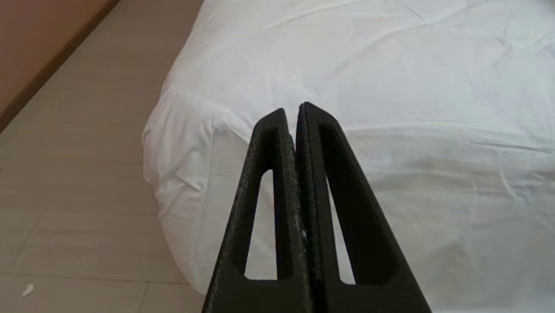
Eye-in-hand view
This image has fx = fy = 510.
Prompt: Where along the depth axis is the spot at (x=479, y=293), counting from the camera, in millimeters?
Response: 530 millimeters.

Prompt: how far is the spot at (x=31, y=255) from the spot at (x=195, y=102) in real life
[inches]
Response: 30.0 inches.

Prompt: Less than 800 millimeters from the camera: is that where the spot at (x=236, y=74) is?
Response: Yes.

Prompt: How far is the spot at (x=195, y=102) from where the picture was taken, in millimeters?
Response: 486 millimeters.

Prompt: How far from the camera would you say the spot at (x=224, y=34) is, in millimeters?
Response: 573 millimeters.

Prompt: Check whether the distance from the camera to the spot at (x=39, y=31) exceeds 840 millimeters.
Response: Yes.

